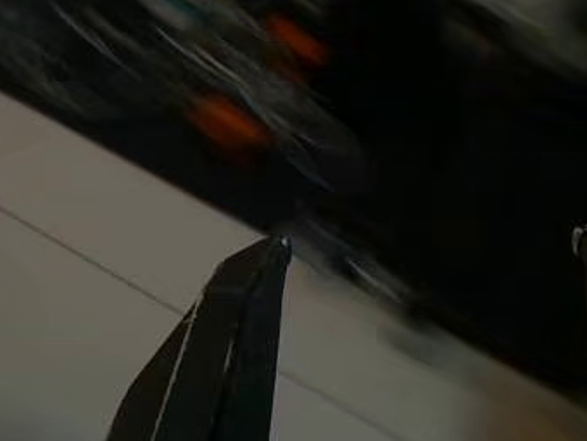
The spot at pixel (x=249, y=258) or the spot at pixel (x=228, y=384), which one's closer?
The spot at pixel (x=228, y=384).
What's the spatial distance between the spot at pixel (x=254, y=313) and the spot at pixel (x=273, y=348), in inches?
About 0.5 inches.
Give the 3D distance separating the spot at pixel (x=228, y=384) and the spot at pixel (x=239, y=383). Measure in inches.
About 0.1 inches.
Compare the spot at pixel (x=170, y=440) with the spot at pixel (x=273, y=348): which one is closer to the camera?
The spot at pixel (x=170, y=440).
Please tell me the depth of the spot at pixel (x=254, y=313) as seen from the camera. Measure in inches.
About 3.6 inches.
what depth is the spot at pixel (x=230, y=428) at
Measure in inches.
About 3.1 inches.
Q: distance between the spot at pixel (x=230, y=428) and the spot at pixel (x=249, y=258), in inches?
About 1.1 inches.
